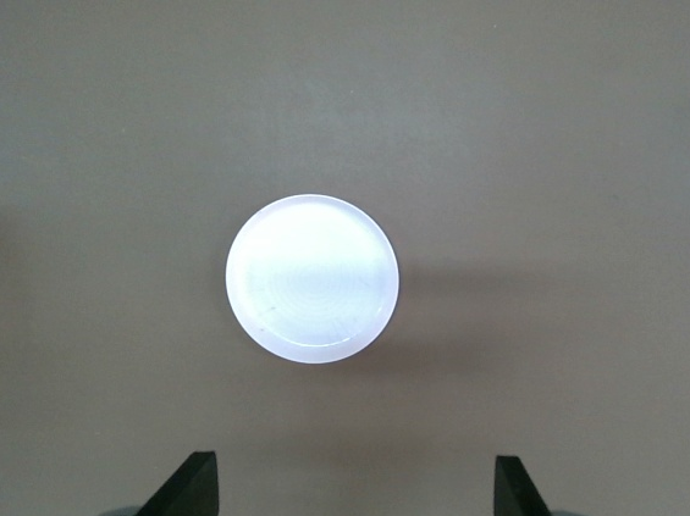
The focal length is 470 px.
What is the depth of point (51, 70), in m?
0.48
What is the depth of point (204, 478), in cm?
14.0
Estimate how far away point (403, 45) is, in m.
0.48
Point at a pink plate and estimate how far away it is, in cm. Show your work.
Pixel: (313, 278)
Endpoints: (225, 278), (398, 278)
Apparent size = 398 − 225 = 173 px
True size ≈ 18.7 cm
Depth = focal length × true size ÷ apparent size = 470 × 18.7 ÷ 173 = 50.8 cm
